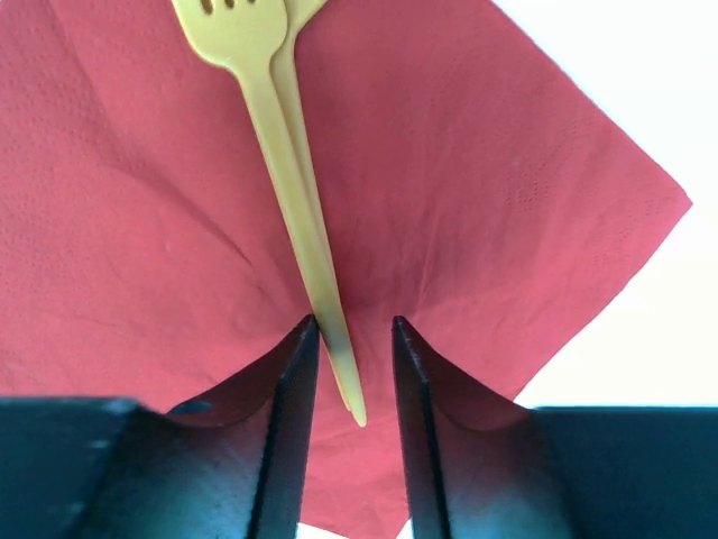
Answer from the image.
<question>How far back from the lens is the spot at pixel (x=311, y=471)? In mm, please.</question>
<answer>Around 191 mm</answer>
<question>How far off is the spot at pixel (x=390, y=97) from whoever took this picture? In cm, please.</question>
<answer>Around 12 cm</answer>
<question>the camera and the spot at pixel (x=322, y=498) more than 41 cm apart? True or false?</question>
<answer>False</answer>
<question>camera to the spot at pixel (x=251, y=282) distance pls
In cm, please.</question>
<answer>Around 14 cm</answer>
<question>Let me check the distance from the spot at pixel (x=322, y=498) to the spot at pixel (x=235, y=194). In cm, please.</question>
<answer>Around 15 cm</answer>
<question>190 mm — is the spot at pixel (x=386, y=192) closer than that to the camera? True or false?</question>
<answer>True</answer>
